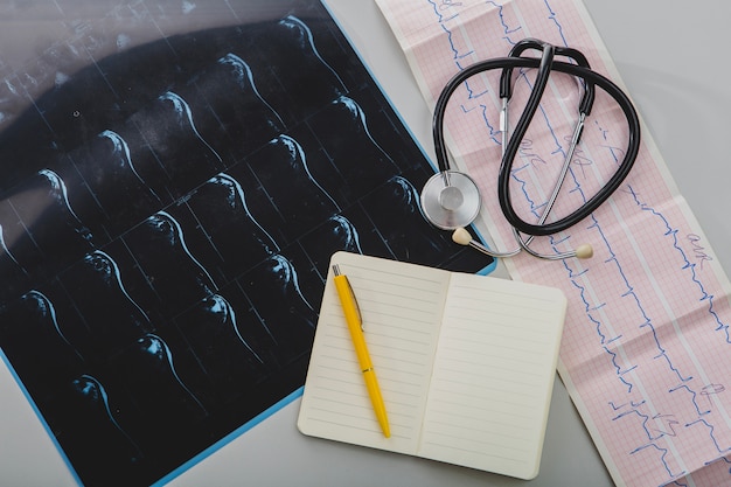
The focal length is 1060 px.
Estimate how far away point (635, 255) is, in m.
0.805
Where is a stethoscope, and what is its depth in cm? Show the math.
Location: (463, 190)
Opposite edges: (458, 242), (586, 62)
Size in pixels = √((586 - 458)² + (242 - 62)²) = 221 px
Physical size ≈ 16.8 cm
Distance = focal length × physical size / size in pixels = 1060 × 16.8 / 221 = 80.6 cm
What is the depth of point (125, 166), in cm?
82.0
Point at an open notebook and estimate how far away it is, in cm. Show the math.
Location: (438, 364)
Opposite edges: (314, 348), (552, 381)
Size in pixels = √((552 - 314)² + (381 - 348)²) = 240 px
Physical size ≈ 18.1 cm
Distance = focal length × physical size / size in pixels = 1060 × 18.1 / 240 = 79.9 cm
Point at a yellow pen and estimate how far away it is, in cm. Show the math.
Location: (361, 347)
Opposite edges: (336, 264), (388, 437)
Size in pixels = √((388 - 336)² + (437 - 264)²) = 181 px
Physical size ≈ 13.5 cm
Distance = focal length × physical size / size in pixels = 1060 × 13.5 / 181 = 79.1 cm
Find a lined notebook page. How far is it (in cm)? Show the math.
Location: (494, 374)
Opposite edges: (478, 467), (508, 283)
Size in pixels = √((508 - 478)² + (467 - 283)²) = 186 px
Physical size ≈ 14.0 cm
Distance = focal length × physical size / size in pixels = 1060 × 14.0 / 186 = 79.8 cm
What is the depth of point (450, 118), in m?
0.822
